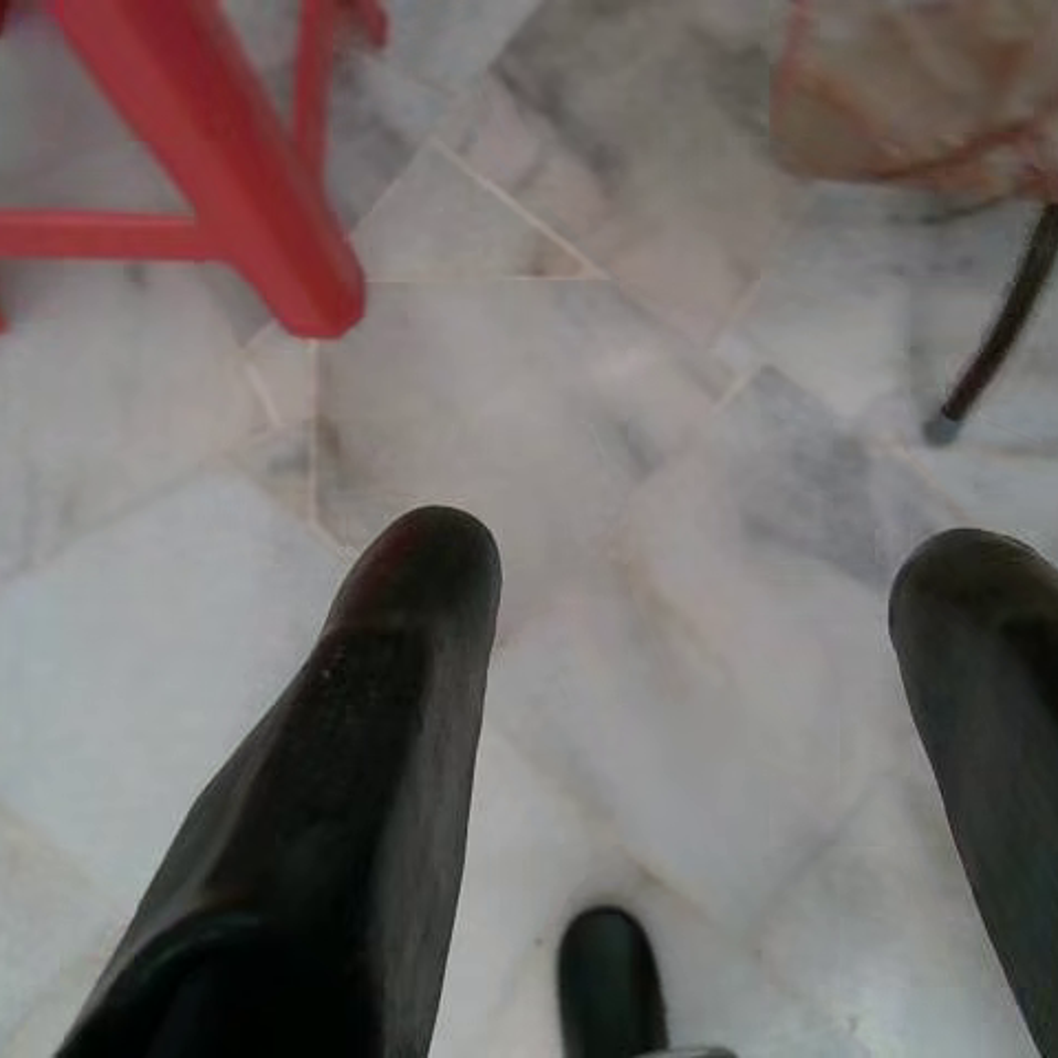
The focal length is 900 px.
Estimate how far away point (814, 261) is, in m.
0.756
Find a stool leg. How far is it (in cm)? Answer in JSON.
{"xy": [166, 60], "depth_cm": 45.6}
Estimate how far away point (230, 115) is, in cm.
51.0
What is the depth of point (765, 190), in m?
0.777
